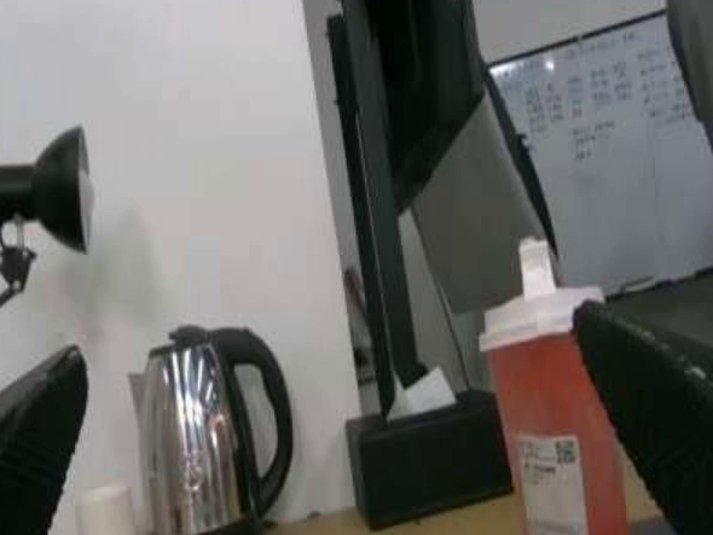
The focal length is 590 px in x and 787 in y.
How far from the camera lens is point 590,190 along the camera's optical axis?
2.963 metres

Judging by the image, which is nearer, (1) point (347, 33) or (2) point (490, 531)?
(2) point (490, 531)

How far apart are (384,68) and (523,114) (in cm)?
195.1

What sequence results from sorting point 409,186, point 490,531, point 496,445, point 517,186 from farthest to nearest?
point 517,186 → point 409,186 → point 496,445 → point 490,531

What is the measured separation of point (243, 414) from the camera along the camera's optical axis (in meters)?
0.789

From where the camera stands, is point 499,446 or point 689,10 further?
point 689,10

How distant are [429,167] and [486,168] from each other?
0.813 meters

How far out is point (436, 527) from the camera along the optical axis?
28.81 inches

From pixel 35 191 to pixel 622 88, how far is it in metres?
2.879

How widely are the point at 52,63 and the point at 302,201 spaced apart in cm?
43.1

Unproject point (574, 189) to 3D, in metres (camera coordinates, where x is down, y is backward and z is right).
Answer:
(-0.273, -2.957, 1.011)

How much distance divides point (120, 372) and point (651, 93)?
9.307 ft

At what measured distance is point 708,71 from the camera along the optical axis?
131.8cm

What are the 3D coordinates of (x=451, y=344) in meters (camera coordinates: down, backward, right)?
(0.316, -3.267, 0.495)

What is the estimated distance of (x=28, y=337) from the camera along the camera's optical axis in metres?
0.864

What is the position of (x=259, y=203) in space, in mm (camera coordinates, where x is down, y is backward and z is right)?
(-72, -893, -150)

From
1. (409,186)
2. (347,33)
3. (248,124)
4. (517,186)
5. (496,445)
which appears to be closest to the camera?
(496,445)

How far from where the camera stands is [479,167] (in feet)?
6.249

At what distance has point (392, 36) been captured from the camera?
108.6cm

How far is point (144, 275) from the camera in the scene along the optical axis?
87.9cm

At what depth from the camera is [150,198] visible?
2.903 feet

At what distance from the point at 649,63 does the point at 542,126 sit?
1.794ft

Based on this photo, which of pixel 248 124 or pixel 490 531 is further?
pixel 248 124
